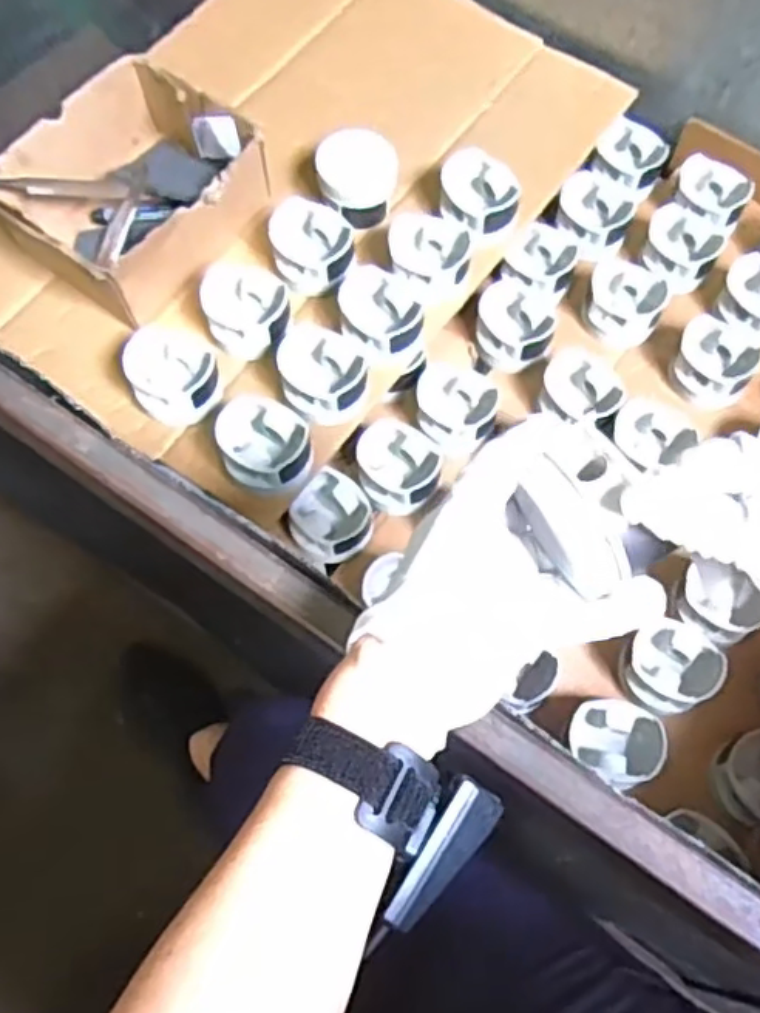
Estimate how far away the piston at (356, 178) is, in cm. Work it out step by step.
Endpoints: (355, 127), (355, 228)
True size ~ 9.8 cm
Size in pixels = 228 - 127 = 101 px
Focal length ~ 870 px
Distance = focal length * true size / size in pixels = 870 * 9.8 / 101 = 84.4 cm
